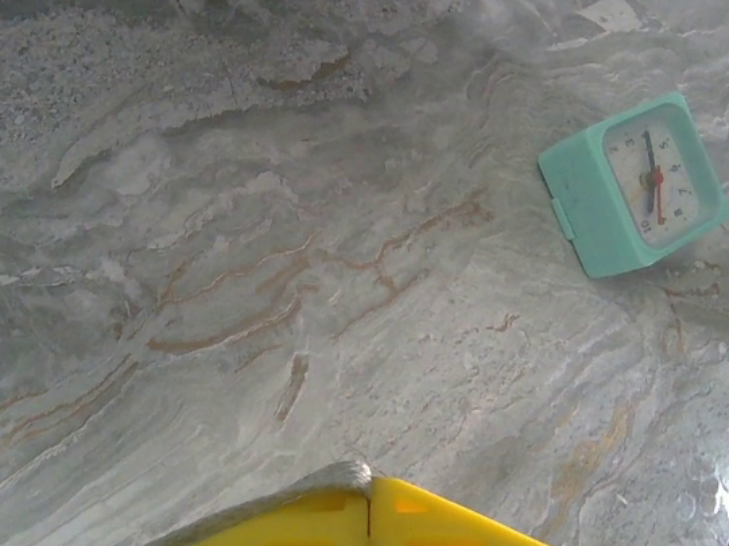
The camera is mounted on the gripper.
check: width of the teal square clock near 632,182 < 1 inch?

no

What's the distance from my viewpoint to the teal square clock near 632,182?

Roughly 208 millimeters from the viewpoint.

